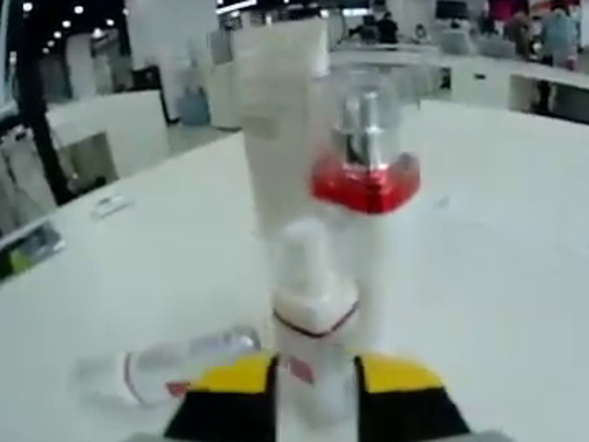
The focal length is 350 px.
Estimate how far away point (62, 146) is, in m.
1.440
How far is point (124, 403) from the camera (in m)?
0.165
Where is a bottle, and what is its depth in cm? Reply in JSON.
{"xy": [316, 298], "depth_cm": 11.9}
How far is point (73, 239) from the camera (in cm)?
35.8
